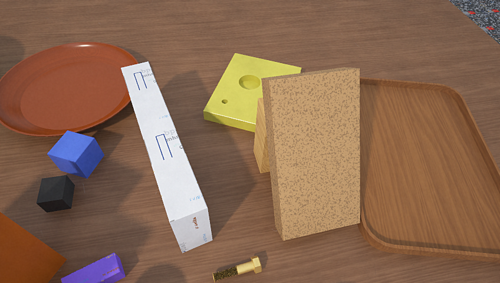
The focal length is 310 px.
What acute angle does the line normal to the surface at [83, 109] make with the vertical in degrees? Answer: 0 degrees
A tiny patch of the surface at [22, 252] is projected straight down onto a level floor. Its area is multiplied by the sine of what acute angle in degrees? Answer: 0 degrees
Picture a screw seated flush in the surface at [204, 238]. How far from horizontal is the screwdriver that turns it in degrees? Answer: 0 degrees
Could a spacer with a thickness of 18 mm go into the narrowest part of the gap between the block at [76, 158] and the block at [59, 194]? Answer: no
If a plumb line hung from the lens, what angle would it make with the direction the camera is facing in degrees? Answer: 38 degrees
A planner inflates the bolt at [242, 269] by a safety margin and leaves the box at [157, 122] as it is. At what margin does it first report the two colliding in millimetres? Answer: 36 mm
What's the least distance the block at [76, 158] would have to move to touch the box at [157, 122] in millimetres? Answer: 58 mm
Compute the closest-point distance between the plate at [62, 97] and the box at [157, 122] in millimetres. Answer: 5 mm
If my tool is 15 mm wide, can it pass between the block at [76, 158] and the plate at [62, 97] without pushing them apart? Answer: no
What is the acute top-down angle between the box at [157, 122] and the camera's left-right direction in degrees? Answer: 65 degrees
